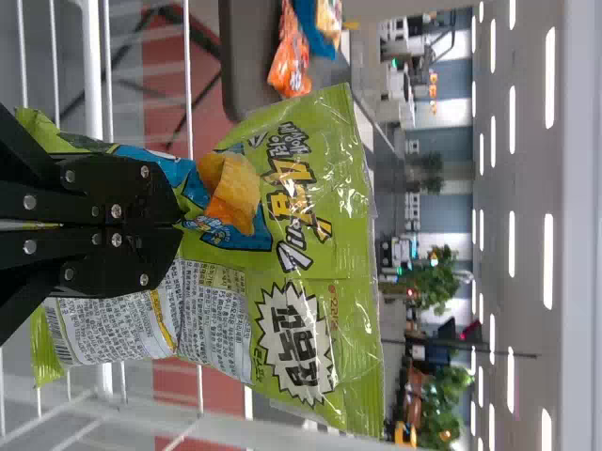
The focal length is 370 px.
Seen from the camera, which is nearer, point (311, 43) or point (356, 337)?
point (356, 337)

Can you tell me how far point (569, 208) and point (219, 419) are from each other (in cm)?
27.1

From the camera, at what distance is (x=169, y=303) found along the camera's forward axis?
19.3cm

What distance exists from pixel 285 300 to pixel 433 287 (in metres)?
7.19

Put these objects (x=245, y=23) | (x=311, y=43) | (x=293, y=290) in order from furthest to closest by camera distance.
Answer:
(x=311, y=43) → (x=245, y=23) → (x=293, y=290)

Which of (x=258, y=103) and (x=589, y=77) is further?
(x=258, y=103)

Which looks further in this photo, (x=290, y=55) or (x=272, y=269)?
(x=290, y=55)

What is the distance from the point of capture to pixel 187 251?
0.608 feet

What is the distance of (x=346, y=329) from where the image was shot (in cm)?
17.3

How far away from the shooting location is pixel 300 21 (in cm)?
126.4

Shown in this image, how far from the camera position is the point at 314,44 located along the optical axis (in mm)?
1369

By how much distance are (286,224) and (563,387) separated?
17.3cm

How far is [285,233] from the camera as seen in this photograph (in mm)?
173

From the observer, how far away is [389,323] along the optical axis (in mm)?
6891

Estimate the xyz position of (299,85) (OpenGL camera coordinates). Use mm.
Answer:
(-17, 422, -1125)

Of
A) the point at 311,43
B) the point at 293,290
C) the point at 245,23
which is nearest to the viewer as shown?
the point at 293,290

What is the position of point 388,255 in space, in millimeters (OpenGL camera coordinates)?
(1553, -599, -6973)

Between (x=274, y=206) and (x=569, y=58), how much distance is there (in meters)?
0.18

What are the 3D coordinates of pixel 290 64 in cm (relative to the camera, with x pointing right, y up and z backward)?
(-4.4, 46.9, -108.5)

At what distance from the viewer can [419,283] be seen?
689.5 centimetres

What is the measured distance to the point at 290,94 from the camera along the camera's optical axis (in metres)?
1.11
